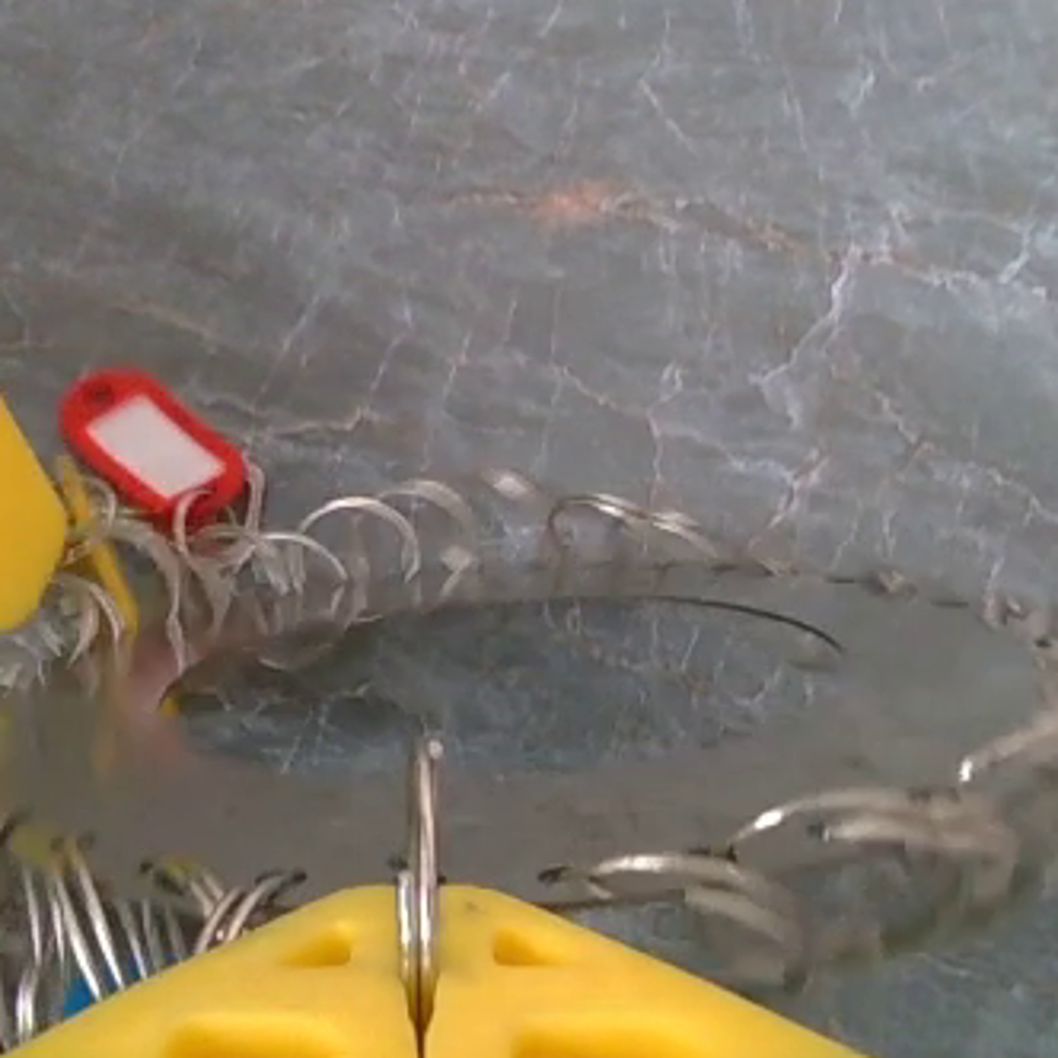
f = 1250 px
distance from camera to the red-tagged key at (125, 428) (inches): 9.6
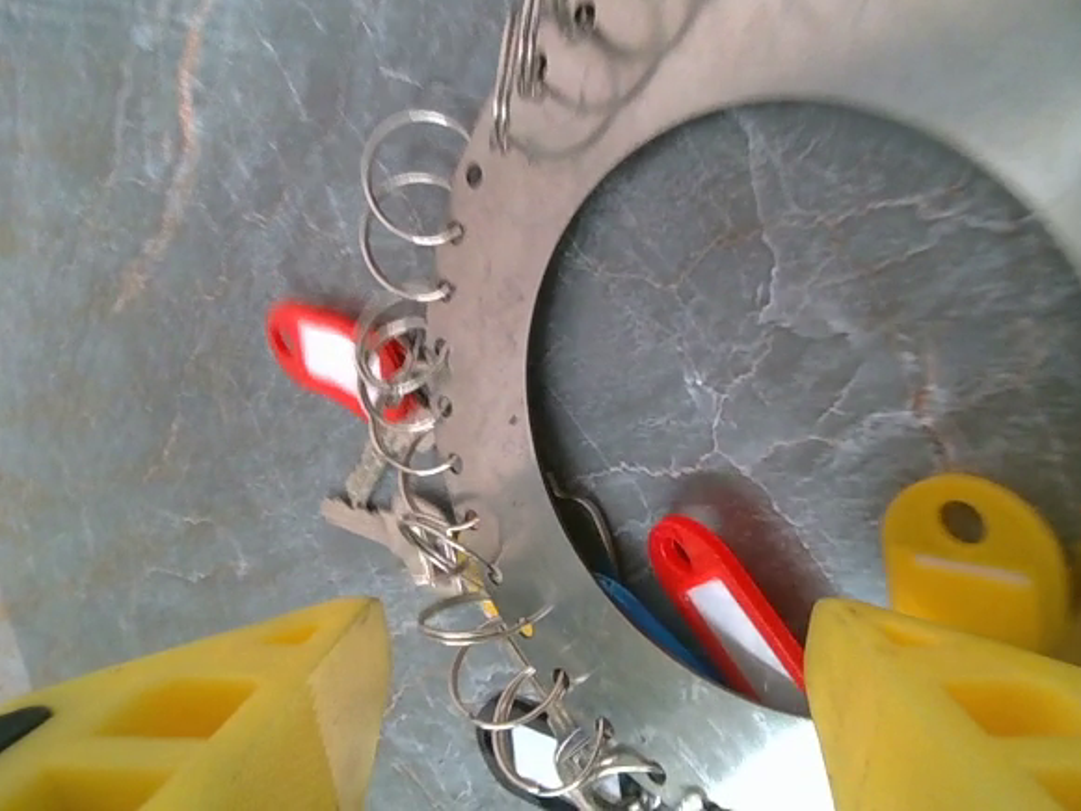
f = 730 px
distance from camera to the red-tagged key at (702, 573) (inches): 4.6
